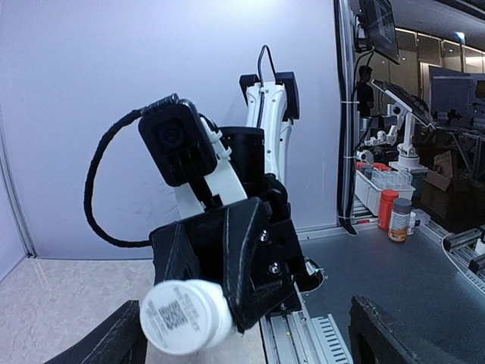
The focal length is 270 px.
1. how much left or right till im lined up with the bottle located at x=186, y=316
Use a full sentence.
With respect to the gripper tips, the lateral displacement of the bottle located at x=186, y=316 is 0.8 in left.
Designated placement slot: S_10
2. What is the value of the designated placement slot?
S_10
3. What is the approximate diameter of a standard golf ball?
A standard golf ball is approximately 43 millimetres in diameter.
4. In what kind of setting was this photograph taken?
The photograph was taken in an indoor robotics laboratory or workshop.
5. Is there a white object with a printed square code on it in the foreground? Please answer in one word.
Yes
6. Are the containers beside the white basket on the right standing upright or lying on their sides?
The containers beside the white basket are standing upright.
